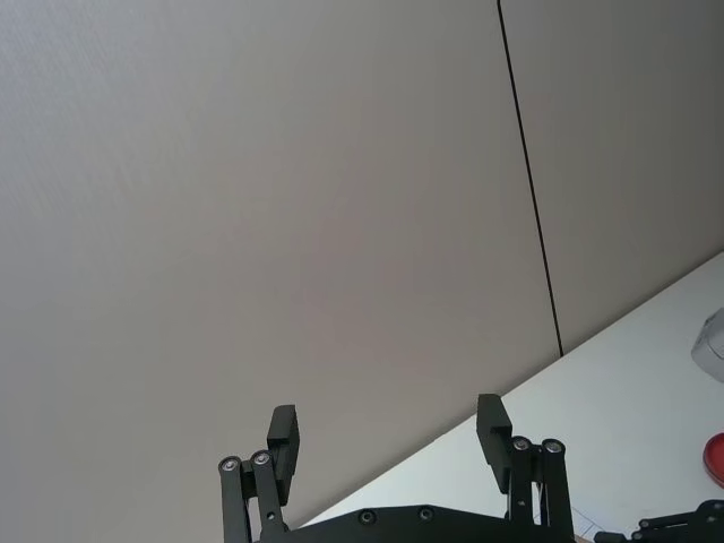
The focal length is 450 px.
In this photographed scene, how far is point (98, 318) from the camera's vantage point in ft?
1.08

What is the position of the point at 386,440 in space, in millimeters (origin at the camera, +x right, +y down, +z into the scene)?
(27, 175, 467)

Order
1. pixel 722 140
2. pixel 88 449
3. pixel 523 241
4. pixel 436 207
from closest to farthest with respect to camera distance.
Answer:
pixel 88 449 < pixel 436 207 < pixel 523 241 < pixel 722 140

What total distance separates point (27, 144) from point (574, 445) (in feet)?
1.64

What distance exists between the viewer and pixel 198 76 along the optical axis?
0.34 meters

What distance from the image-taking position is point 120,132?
1.043 ft

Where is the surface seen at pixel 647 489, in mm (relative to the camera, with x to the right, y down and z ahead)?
(231, 174, 355)

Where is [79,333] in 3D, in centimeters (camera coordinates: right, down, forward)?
(-20.8, 4.4, 32.6)

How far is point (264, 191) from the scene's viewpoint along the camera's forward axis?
371 millimetres

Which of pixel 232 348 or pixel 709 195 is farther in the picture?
pixel 709 195

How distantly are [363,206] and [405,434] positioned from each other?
24.8cm

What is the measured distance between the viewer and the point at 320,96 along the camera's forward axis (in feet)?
1.25

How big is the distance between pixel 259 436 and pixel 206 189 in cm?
22.3

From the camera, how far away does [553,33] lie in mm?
486

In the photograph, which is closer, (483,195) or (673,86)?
(483,195)

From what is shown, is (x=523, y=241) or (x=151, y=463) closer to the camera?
(x=151, y=463)

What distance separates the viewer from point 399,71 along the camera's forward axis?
1.342ft

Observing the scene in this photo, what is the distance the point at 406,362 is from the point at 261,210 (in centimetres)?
21.5

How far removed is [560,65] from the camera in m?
0.50

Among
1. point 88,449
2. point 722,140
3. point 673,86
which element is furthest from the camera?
point 722,140

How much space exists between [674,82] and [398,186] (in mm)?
457

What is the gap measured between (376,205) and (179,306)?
0.19m

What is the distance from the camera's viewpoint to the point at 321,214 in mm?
396
